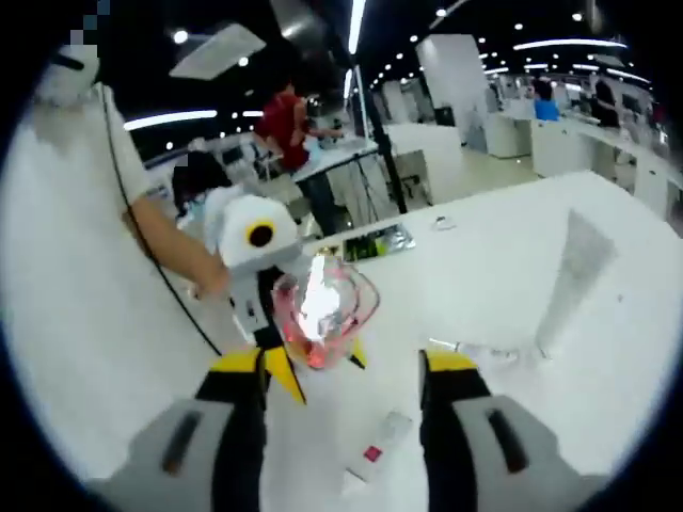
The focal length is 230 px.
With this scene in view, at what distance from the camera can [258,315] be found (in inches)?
6.92

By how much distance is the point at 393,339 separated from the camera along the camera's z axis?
294mm

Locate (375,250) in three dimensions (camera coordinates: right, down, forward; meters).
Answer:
(0.070, -0.007, 0.488)

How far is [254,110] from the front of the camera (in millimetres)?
4203

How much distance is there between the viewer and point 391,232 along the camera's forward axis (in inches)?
20.72

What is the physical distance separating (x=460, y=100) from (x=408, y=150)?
281.3 cm

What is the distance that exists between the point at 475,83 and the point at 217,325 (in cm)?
476.6

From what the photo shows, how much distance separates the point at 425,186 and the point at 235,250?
205.7 cm

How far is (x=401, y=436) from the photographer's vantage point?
0.575 feet

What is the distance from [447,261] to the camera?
38.2cm

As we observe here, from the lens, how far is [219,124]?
399.2cm

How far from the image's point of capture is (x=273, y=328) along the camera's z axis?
171mm

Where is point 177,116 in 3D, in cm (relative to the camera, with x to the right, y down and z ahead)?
(-311.9, -257.8, 273.1)

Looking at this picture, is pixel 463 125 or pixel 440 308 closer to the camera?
pixel 440 308

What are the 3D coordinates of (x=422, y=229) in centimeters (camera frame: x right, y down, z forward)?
(18.4, -5.5, 49.6)

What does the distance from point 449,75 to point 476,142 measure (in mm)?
1408

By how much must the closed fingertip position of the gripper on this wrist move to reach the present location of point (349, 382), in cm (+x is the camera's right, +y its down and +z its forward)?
(-0.3, 11.4, 13.1)

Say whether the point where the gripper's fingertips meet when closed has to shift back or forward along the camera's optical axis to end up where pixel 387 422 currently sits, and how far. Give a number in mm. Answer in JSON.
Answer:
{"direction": "forward", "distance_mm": 68}

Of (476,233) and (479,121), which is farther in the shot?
(479,121)

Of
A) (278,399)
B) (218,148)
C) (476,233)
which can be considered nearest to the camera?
(278,399)

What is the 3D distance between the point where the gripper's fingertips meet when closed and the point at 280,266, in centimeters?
12.0

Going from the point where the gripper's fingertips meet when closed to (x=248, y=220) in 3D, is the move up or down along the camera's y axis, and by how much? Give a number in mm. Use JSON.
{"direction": "up", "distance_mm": 83}

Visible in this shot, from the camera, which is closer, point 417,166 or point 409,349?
point 409,349

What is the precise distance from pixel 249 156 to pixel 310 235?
3.833 meters

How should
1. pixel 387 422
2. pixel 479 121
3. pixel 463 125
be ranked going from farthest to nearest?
pixel 463 125
pixel 479 121
pixel 387 422

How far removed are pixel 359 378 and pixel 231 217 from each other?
0.798 feet

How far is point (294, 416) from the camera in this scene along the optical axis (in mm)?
232
